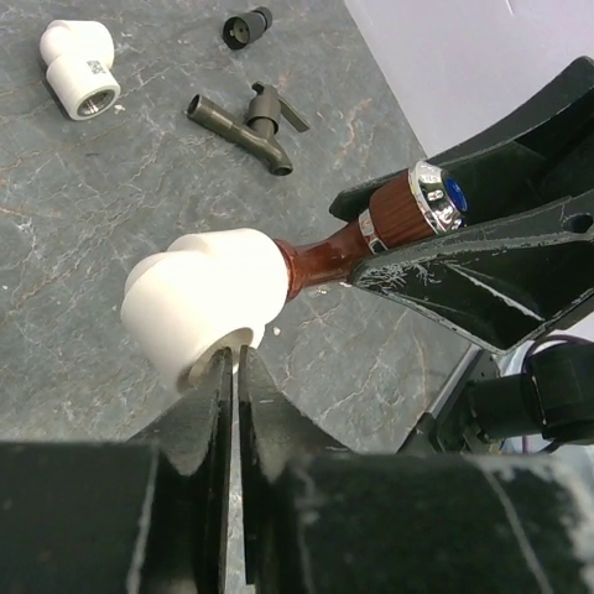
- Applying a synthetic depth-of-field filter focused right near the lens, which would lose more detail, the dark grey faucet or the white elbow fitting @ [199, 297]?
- the dark grey faucet
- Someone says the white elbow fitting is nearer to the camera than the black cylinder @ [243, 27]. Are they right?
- yes
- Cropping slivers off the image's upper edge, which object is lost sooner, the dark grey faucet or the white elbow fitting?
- the dark grey faucet
